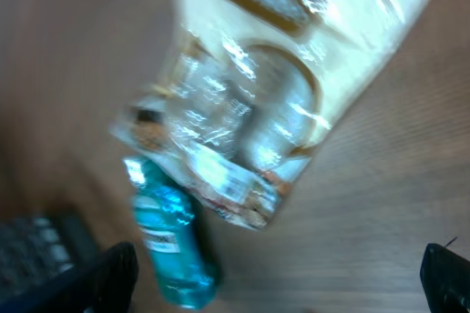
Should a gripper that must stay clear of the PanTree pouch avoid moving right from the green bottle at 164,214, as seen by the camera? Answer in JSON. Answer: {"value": "yes"}
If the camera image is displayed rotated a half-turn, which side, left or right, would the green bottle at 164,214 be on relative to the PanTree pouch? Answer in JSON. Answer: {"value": "right"}
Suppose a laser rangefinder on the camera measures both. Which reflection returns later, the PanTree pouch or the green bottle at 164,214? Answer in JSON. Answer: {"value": "the green bottle"}
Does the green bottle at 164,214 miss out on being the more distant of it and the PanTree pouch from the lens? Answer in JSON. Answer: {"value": "no"}
